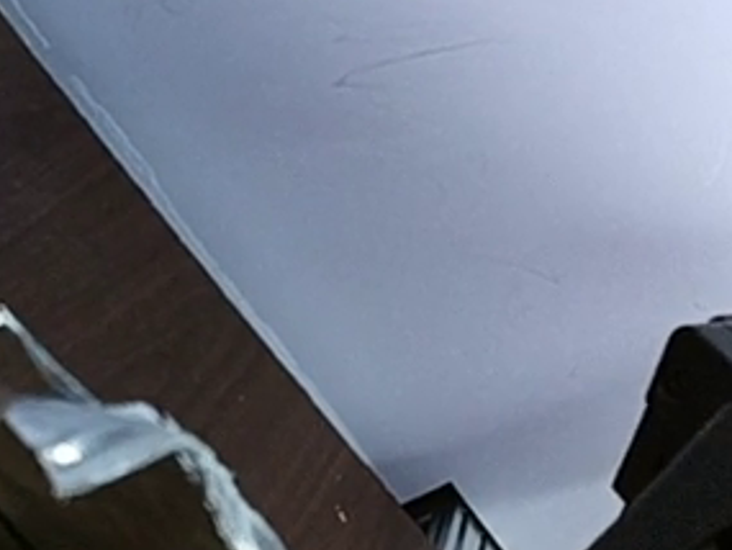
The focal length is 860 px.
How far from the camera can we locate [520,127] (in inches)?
23.90

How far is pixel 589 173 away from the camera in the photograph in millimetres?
609

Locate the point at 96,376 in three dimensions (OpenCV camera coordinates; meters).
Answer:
(-0.156, 0.060, 0.484)

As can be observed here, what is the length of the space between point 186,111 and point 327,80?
116mm

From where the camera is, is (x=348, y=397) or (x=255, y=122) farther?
(x=348, y=397)

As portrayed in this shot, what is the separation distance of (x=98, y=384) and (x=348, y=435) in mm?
293

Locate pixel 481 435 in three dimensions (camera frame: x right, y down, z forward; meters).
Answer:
(0.097, 0.133, 0.708)

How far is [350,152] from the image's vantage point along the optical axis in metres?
0.64

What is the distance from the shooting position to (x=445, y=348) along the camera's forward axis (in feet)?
2.24

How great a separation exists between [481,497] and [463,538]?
1.55 inches

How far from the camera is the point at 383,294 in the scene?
0.68 metres

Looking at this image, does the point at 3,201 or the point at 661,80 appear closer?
the point at 3,201

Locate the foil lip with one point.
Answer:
[104, 448]

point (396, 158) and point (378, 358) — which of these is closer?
point (396, 158)

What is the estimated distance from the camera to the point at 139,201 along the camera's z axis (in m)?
0.61

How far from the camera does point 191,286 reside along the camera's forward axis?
1.996 ft

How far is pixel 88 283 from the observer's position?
0.52 m
